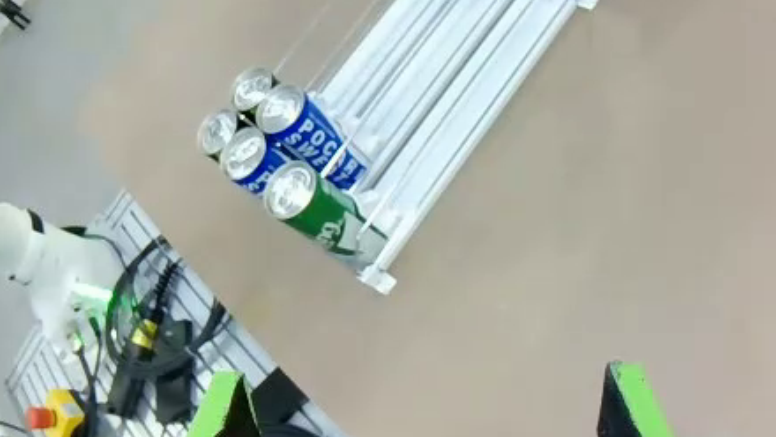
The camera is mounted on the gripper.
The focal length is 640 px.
Q1. Jaw opening for the green can at (302, 198), in millimeters?
A1. 48 mm

Q2. Depth estimate for the green can at (302, 198), please. I need it in millimeters.
A2. 508 mm

